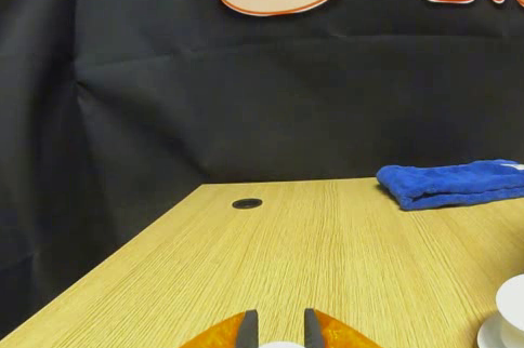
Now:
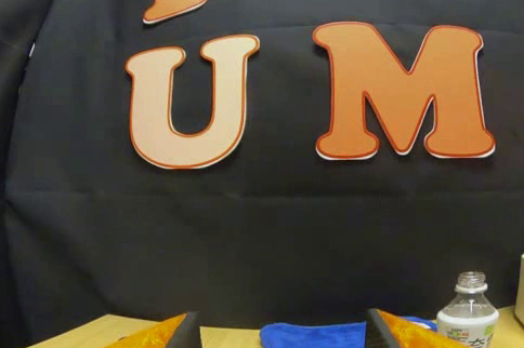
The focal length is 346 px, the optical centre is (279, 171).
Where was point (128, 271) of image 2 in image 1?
[228, 133]
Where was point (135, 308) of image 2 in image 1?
[235, 170]
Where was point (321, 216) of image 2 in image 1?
[430, 60]
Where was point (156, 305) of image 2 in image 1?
[258, 162]
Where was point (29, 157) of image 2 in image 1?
[101, 31]
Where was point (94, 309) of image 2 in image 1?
[189, 180]
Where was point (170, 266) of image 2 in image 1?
[277, 120]
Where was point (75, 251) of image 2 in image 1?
[165, 121]
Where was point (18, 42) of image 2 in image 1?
out of view
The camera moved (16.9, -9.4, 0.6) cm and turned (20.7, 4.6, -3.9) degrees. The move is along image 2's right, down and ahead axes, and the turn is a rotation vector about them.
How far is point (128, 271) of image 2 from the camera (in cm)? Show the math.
In image 1: (228, 133)
Lens distortion: too large to triangulate
Depth by eye ≈ 68.8 cm
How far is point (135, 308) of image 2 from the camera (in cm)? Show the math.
In image 1: (235, 170)
Lens distortion: too large to triangulate
Depth by eye ≈ 68.6 cm
